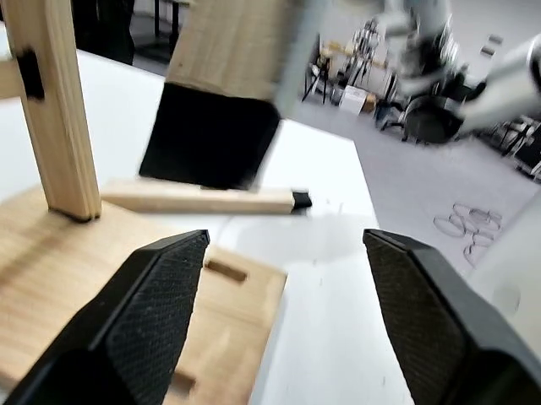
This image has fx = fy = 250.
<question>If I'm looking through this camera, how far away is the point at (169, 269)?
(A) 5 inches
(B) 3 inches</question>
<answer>B</answer>
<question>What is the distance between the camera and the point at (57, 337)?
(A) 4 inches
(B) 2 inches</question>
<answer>B</answer>
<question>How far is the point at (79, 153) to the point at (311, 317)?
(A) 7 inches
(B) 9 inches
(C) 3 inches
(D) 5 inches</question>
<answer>B</answer>
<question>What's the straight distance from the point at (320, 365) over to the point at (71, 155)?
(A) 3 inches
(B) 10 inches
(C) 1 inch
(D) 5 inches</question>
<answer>B</answer>
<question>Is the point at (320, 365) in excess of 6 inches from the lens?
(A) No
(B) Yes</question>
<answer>B</answer>
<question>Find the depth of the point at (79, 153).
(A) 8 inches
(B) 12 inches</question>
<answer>A</answer>
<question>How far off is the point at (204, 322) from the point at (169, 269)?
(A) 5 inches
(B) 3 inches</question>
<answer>A</answer>
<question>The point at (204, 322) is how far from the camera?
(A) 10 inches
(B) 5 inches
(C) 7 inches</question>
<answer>C</answer>
